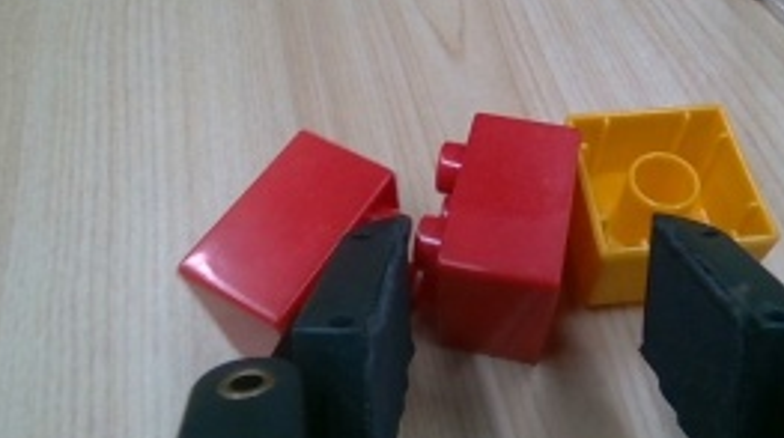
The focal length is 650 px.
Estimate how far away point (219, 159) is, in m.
0.146
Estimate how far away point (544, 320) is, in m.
0.090
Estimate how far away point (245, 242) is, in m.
0.098
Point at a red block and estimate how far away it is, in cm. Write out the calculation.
Pixel: (493, 242)
Opposite edges: (418, 225), (566, 246)
Size in the image = sqrt((566 - 418)^2 + (246 - 225)^2) = 149 px
Actual size ≈ 2.0 cm
Depth = focal length * actual size / size in the image = 650 * 2.0 / 149 = 8.7 cm
